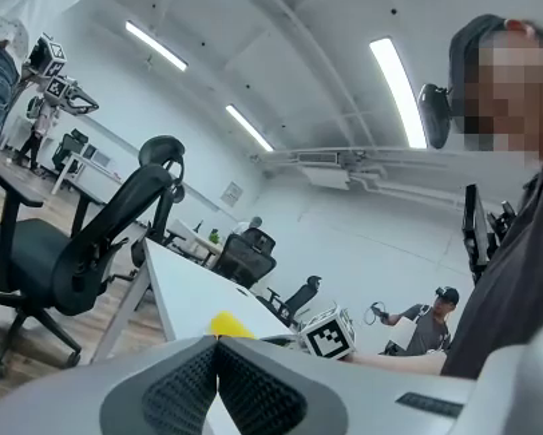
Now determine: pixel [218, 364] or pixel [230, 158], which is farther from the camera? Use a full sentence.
As for pixel [218, 364] and pixel [230, 158], the farther away is pixel [230, 158].
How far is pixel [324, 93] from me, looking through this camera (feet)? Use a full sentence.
The camera sees pixel [324, 93] at a depth of 8.7 feet.
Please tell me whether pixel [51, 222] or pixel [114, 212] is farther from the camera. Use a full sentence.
Measured from the camera, the farther of pixel [51, 222] and pixel [114, 212] is pixel [51, 222].
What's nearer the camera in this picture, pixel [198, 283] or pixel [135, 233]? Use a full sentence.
When pixel [198, 283] and pixel [135, 233] are compared by distance to the camera, the closer is pixel [198, 283].
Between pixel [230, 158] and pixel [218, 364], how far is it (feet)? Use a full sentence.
Between pixel [218, 364] and pixel [230, 158], the distance is 16.4 feet.
